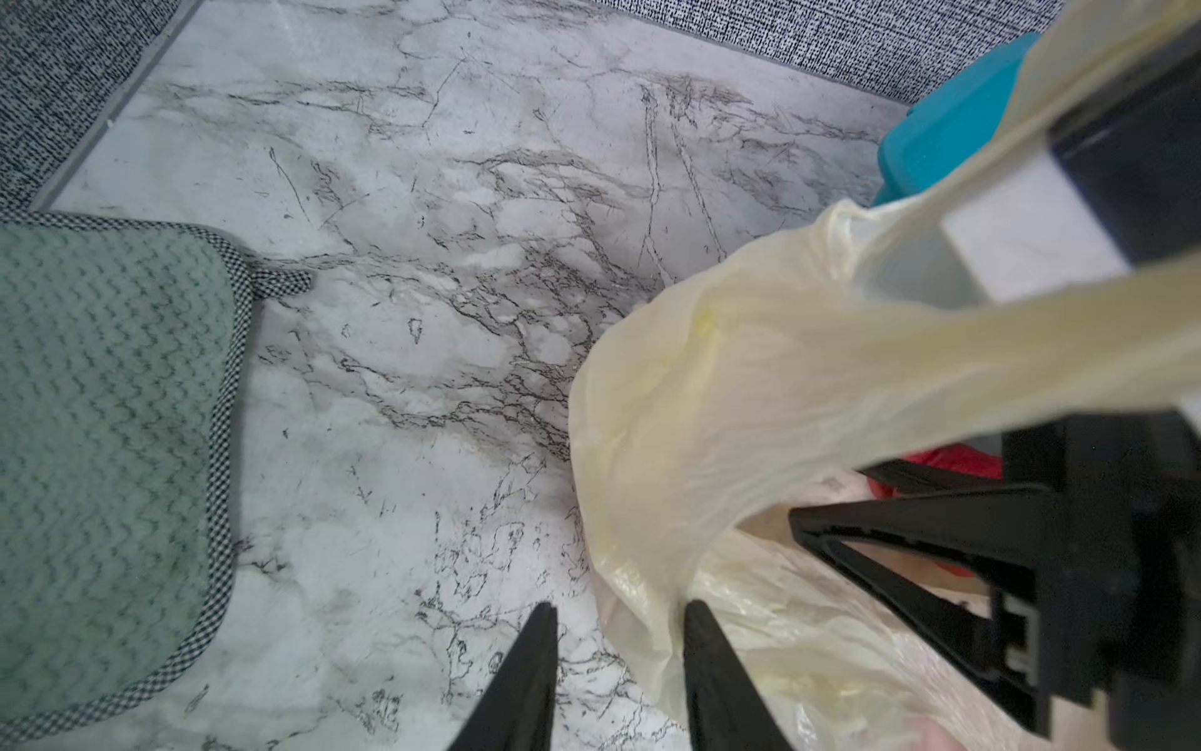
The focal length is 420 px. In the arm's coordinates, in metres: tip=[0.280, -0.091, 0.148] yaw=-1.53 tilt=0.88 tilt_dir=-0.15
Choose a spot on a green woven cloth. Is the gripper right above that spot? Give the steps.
Green woven cloth: at (122, 301)
Spot straight below the gripper: (556, 588)
Error right in the image: about -0.219 m
Error up in the image: about 0.123 m
Image right, in the arm's axes = (cos(yaw), sin(yaw)) = (cos(-1.53), sin(-1.53)) = (0.041, -0.999)
Image up, in the arm's axes = (-sin(yaw), cos(yaw)) = (0.999, 0.041)
Move = error right * image right + error up * image up = -0.219 * (0.041, -0.999) + 0.123 * (0.999, 0.041) = (0.114, 0.224) m
Target = tip + move = (0.280, -0.091) + (0.114, 0.224) = (0.394, 0.133) m
Distance to move = sqrt(0.114^2 + 0.224^2) = 0.251 m
Lined up (within 0.02 m)? 0.251 >= 0.02, so no
